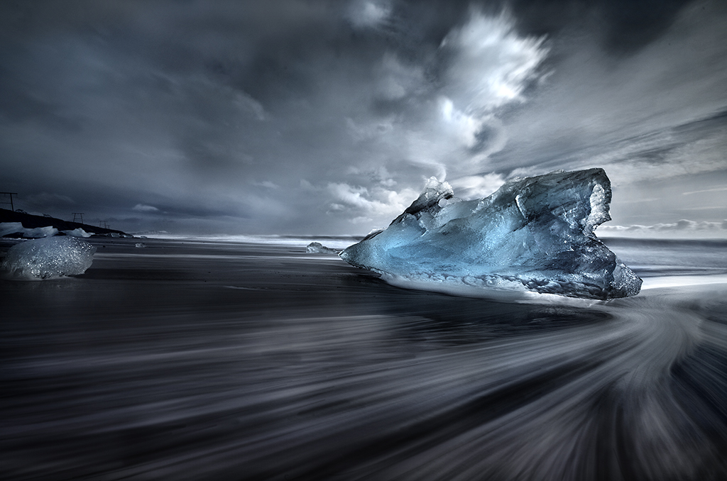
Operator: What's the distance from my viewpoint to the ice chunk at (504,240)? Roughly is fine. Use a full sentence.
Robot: The ice chunk at (504,240) has a depth from the camera of 2.9 m.
